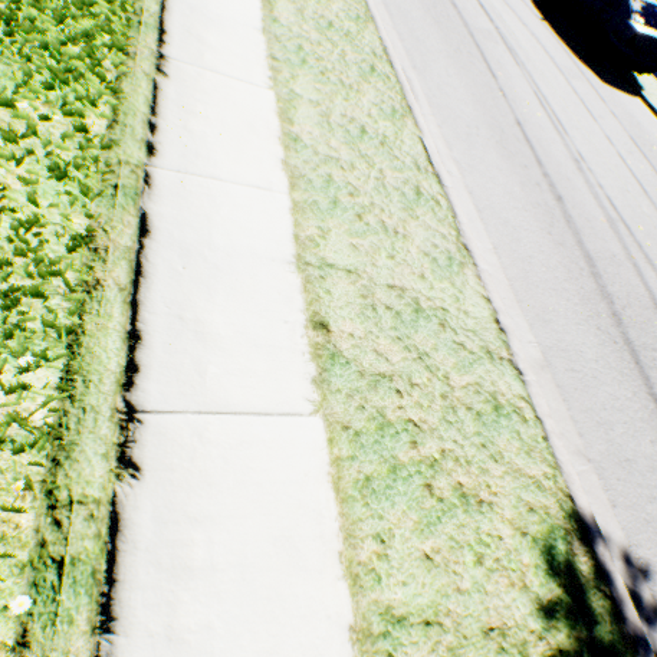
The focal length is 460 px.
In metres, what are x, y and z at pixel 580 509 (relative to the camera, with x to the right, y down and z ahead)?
(1.92, 1.39, 3.27)

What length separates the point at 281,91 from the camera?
17.8ft

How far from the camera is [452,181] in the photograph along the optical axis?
587 centimetres

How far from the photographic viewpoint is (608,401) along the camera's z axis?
432cm

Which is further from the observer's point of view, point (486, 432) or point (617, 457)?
point (617, 457)

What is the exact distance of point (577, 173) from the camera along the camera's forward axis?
7551 millimetres

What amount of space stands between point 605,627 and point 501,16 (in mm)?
13722

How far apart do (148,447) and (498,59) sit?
10.4 m

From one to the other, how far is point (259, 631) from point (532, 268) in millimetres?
4701

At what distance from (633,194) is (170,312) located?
8.37 m

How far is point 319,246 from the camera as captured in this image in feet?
13.4

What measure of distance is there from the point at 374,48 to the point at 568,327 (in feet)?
17.1

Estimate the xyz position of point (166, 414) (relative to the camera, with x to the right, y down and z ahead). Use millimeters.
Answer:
(-932, 510, 2747)

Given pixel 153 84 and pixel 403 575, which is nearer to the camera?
pixel 403 575

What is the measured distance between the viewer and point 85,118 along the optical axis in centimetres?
418

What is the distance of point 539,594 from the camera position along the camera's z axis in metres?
2.76

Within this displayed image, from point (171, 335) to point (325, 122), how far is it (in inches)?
135

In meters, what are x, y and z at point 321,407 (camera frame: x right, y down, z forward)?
(-0.04, 0.54, 3.10)

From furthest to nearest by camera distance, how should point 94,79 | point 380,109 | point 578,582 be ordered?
point 380,109, point 94,79, point 578,582

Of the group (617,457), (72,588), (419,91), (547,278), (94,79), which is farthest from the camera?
(419,91)

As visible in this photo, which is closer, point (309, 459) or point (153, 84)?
point (309, 459)

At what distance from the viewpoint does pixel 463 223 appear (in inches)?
202

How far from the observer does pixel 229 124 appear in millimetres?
4717
